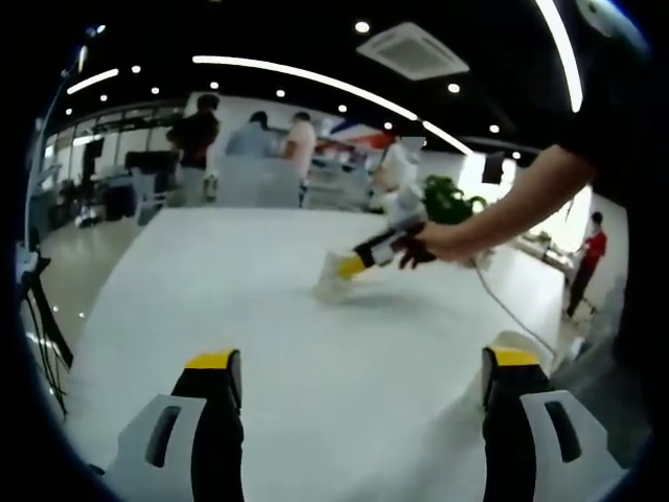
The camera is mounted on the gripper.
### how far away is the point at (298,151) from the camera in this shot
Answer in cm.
The point at (298,151) sits about 214.7 cm away.

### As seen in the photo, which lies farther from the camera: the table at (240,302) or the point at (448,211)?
The point at (448,211), by depth.

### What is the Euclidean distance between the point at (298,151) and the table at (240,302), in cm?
Roughly 221.9 cm in a straight line.

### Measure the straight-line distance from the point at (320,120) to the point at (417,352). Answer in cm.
It comes to 567.2 cm.

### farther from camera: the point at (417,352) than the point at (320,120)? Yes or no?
no

